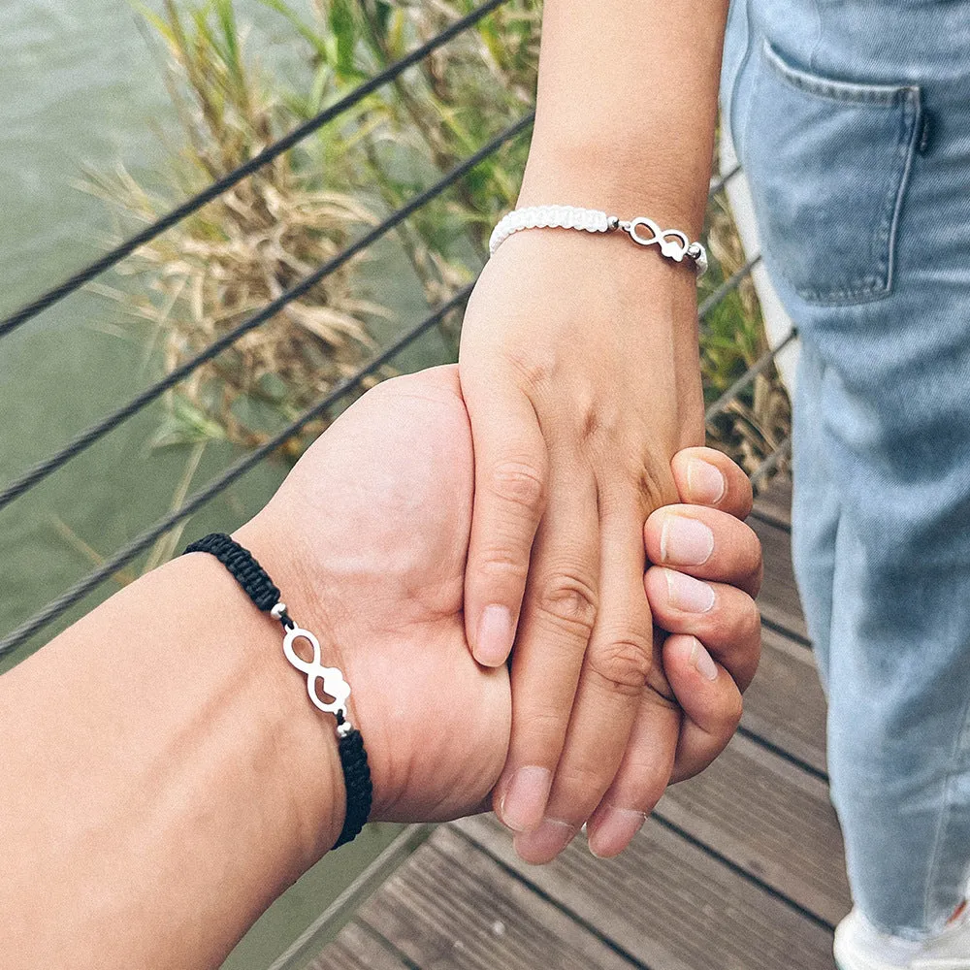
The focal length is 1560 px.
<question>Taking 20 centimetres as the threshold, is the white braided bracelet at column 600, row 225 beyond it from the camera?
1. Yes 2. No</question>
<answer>1</answer>
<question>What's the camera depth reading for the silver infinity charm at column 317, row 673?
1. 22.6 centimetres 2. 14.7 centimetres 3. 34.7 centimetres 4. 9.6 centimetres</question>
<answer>3</answer>
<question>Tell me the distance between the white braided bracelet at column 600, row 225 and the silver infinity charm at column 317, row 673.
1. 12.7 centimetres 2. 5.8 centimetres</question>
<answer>1</answer>
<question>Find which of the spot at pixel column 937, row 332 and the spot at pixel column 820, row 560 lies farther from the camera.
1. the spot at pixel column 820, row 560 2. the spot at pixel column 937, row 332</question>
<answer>1</answer>
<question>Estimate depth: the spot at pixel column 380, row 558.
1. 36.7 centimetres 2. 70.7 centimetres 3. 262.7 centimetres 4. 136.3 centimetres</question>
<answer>1</answer>
